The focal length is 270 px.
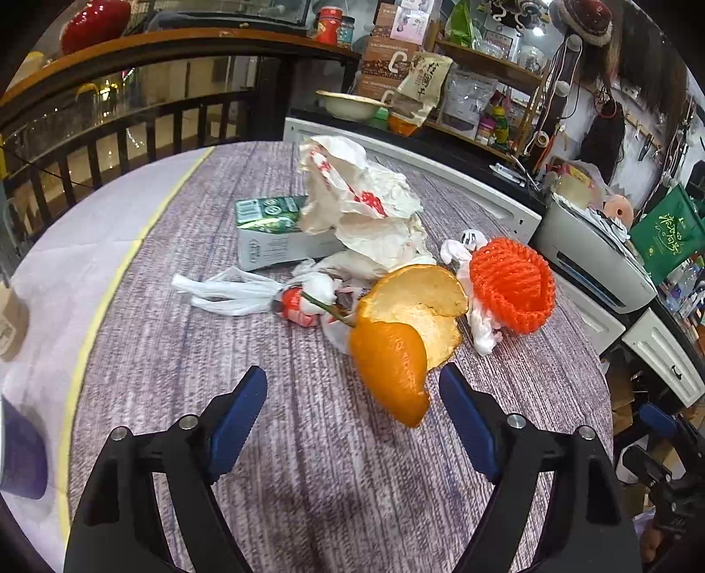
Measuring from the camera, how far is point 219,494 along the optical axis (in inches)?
3.90

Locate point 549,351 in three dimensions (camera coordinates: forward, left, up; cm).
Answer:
(21.9, -19.8, -5.6)

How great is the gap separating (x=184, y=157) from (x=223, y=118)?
96.8cm

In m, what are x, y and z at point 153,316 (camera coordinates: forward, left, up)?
(0.162, 0.150, -0.015)

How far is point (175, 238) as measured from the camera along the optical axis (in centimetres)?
22.5

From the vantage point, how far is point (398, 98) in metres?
0.591

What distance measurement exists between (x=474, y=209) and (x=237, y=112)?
1310mm

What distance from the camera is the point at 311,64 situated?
0.901m

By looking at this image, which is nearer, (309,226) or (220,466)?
(220,466)

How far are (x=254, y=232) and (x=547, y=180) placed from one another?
2.348 ft

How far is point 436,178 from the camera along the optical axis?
0.602 metres

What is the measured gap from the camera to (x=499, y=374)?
190 millimetres

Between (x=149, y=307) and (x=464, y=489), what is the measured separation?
0.253 meters

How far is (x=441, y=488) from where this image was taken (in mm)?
123

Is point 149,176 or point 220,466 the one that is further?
point 149,176

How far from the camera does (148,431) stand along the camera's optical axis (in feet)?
0.356

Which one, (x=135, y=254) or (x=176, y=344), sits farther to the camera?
(x=135, y=254)

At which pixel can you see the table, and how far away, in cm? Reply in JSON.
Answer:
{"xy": [309, 441], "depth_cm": 13.3}
